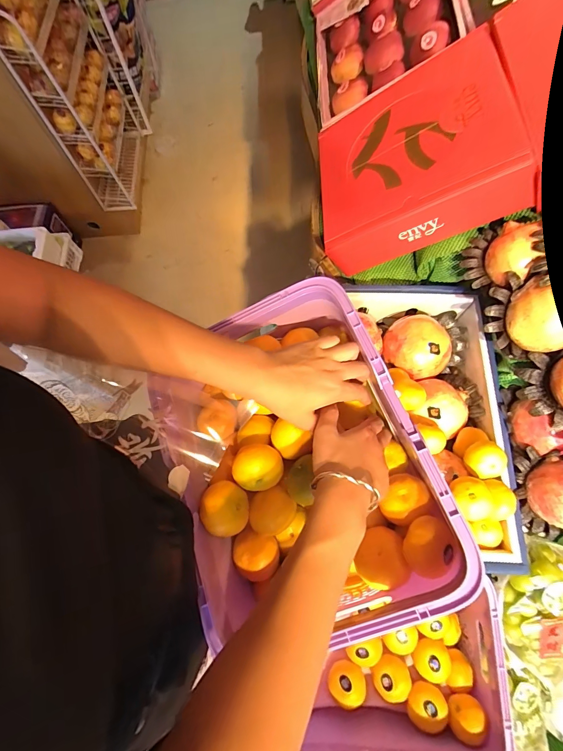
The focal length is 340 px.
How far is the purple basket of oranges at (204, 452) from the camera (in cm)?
38.8
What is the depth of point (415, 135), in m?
0.58
